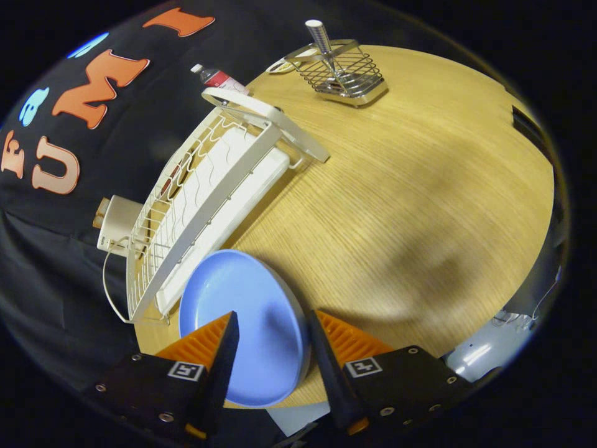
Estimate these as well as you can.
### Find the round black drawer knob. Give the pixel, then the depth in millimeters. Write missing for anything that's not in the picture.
missing

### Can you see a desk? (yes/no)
Yes.

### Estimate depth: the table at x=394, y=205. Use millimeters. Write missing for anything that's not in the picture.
137 mm.

